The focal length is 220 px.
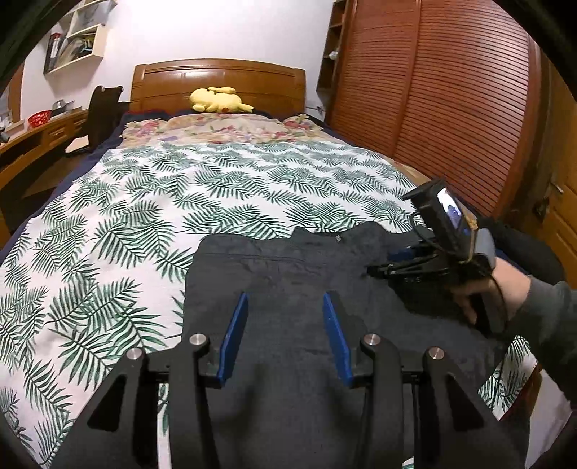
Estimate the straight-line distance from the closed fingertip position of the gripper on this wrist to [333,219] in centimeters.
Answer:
36.5

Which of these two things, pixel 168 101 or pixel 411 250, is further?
pixel 168 101

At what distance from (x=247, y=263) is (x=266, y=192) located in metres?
0.296

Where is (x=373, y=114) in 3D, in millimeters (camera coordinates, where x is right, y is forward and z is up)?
(527, 1133, 774)

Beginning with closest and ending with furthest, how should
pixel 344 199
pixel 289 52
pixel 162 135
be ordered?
pixel 344 199, pixel 162 135, pixel 289 52

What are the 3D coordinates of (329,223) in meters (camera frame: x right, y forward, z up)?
(0.087, 0.454, 0.035)

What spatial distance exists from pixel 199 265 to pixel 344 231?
28.6cm

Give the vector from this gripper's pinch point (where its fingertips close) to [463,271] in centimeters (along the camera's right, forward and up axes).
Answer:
(18.8, 4.9, 0.1)

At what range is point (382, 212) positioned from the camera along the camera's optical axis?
1.734 ft

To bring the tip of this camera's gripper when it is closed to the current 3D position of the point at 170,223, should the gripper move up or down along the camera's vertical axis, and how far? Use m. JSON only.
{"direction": "up", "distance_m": 0.066}

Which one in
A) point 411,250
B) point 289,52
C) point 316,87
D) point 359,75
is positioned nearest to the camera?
point 411,250

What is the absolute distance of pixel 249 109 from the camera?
1.391 m

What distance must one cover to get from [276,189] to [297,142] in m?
0.562

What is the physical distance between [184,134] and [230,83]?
0.764m

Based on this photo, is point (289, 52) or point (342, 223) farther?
point (289, 52)

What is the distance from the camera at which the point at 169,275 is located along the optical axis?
270 mm

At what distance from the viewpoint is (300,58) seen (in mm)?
1477

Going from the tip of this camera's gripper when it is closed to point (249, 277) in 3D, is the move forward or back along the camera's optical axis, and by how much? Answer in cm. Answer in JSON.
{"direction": "forward", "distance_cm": 12.0}

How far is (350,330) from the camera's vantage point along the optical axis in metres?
0.086

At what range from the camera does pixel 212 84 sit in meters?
1.313

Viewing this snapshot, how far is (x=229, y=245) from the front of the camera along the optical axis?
11.70 inches

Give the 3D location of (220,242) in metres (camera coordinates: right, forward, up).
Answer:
(-0.094, 0.300, -0.002)

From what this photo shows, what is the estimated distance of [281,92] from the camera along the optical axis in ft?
5.104

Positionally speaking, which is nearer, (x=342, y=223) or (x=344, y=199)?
(x=342, y=223)

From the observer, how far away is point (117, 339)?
17.8 cm

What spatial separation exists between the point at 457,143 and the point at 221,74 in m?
1.638

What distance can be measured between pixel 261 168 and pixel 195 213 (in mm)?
324
